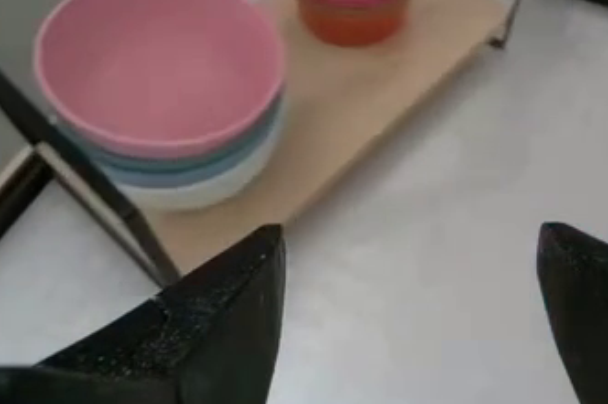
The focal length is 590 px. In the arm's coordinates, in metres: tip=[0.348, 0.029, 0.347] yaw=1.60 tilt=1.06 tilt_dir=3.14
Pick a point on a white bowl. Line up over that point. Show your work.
White bowl: at (184, 198)
Going straight down, the gripper lands: below the image
Offset right in the image ≈ -0.118 m
Offset up in the image ≈ 0.175 m
Image right, in the arm's axes = (cos(yaw), sin(yaw)) = (cos(1.60), sin(1.60)) = (-0.029, 1.000)
Image up, in the arm's axes = (-sin(yaw), cos(yaw)) = (-1.000, -0.029)
Move = offset right × image right + offset up × image up = -0.118 × (-0.029, 1.000) + 0.175 × (-1.000, -0.029) = (-0.172, -0.123) m
New position = tip + move = (0.348, 0.029) + (-0.172, -0.123) = (0.176, -0.094) m
Length of the move = √((-0.172)² + (-0.123)²) = 0.211 m
Lined up already (within 0.02 m)? 0.211 ≥ 0.02, so no
